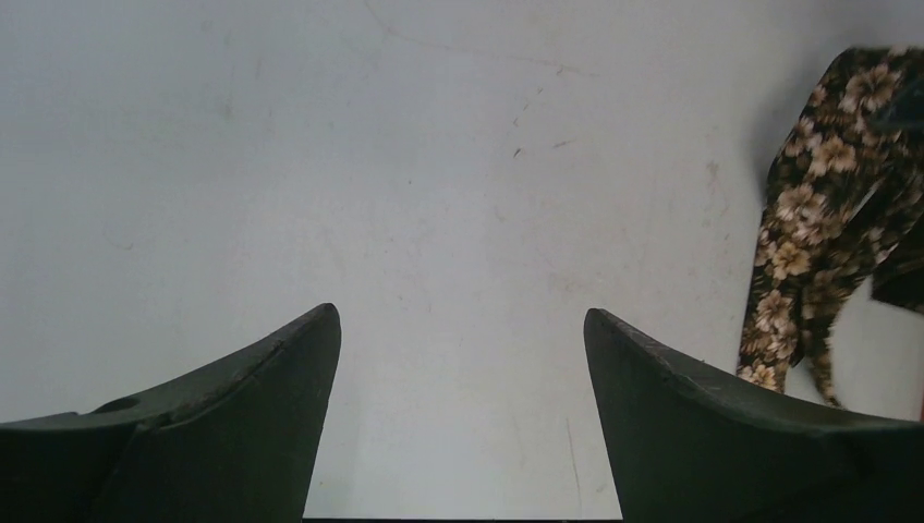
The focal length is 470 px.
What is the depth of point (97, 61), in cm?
24.6
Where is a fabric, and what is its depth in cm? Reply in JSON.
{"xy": [841, 228], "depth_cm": 34.1}
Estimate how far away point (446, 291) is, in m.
0.301
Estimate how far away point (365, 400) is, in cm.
29.3
